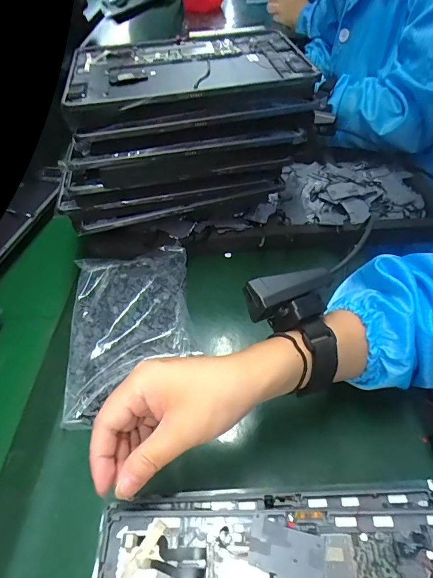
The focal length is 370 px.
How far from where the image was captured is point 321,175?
0.555 m

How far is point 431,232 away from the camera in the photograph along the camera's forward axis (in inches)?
19.24

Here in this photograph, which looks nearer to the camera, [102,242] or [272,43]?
[272,43]

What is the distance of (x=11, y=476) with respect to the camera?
0.331 m

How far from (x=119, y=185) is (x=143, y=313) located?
145 mm

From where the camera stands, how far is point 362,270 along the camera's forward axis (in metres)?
0.354

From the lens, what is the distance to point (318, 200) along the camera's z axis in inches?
20.85

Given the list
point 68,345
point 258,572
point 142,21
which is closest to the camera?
point 258,572

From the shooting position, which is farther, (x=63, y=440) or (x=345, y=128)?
(x=345, y=128)

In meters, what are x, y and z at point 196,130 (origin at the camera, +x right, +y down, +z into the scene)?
(-0.020, -0.159, 0.370)

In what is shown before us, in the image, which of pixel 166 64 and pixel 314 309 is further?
pixel 166 64

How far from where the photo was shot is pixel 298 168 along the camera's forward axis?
59.1 cm

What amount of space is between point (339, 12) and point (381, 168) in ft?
1.247

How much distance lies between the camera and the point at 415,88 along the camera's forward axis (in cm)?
49.3

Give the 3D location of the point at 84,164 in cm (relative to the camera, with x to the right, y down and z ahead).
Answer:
(-13.4, -12.7, 37.6)

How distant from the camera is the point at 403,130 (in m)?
0.522

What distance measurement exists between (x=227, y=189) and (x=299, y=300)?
202mm

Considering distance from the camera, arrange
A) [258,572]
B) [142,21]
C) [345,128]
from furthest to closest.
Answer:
[142,21] → [345,128] → [258,572]

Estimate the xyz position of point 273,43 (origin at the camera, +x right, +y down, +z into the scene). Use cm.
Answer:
(6.8, -29.0, 43.4)

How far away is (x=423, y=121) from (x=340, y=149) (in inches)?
5.17

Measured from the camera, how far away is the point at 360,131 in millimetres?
557

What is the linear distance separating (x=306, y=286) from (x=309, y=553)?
7.06 inches

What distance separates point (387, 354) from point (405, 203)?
1.023 ft
